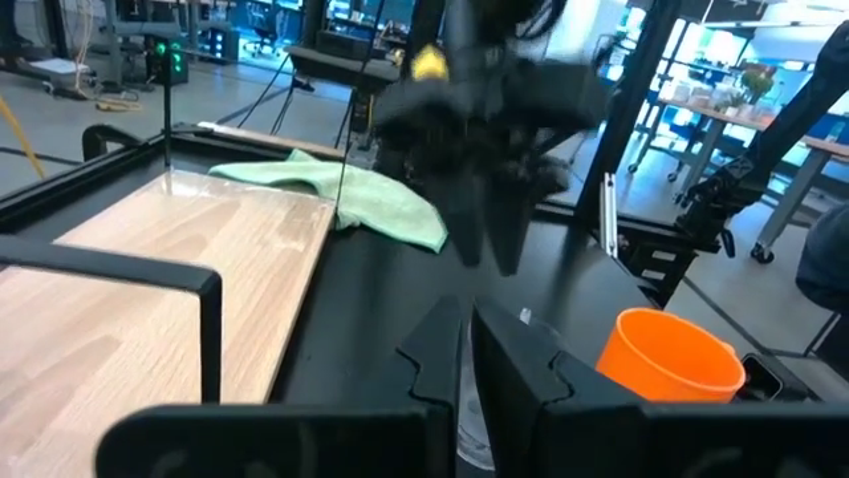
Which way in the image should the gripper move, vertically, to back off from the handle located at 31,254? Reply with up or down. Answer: Down
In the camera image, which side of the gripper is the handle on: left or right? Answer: Left
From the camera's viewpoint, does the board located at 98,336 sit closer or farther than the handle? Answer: Farther
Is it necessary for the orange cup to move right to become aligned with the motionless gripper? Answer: No
